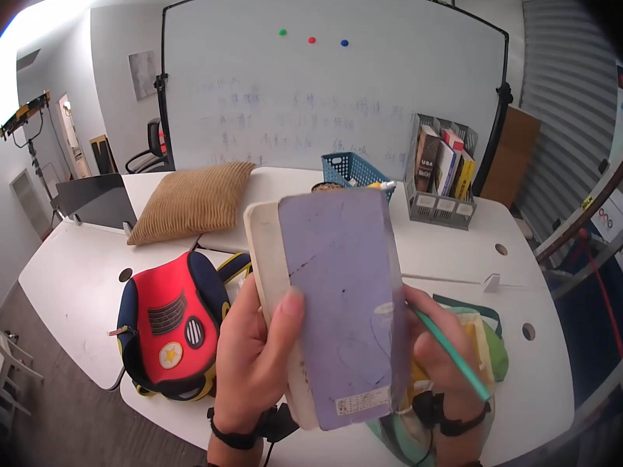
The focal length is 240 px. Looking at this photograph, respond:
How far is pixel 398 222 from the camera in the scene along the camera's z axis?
74.2 cm

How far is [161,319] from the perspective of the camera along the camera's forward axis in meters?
0.42

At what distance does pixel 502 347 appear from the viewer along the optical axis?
33.1 centimetres

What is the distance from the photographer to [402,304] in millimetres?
217

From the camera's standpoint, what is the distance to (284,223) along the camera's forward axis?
0.546 feet

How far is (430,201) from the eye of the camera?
0.68m

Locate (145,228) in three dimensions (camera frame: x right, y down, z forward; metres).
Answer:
(-0.518, -0.021, 0.614)

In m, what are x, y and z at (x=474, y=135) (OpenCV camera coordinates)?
(0.575, -0.351, 0.646)

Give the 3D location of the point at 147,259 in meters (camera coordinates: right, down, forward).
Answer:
(-0.511, 0.077, 0.613)

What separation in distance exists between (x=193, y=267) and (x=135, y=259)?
0.36m

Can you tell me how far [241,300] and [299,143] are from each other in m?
0.85

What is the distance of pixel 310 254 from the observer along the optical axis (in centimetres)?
16.9

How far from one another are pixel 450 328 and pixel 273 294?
0.16 m

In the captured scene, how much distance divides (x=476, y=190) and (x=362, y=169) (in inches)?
20.11

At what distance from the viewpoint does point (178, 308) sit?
444 millimetres

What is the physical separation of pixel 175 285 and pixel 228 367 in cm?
42.1

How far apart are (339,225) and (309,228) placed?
22 mm

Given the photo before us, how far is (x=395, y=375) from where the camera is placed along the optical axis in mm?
178
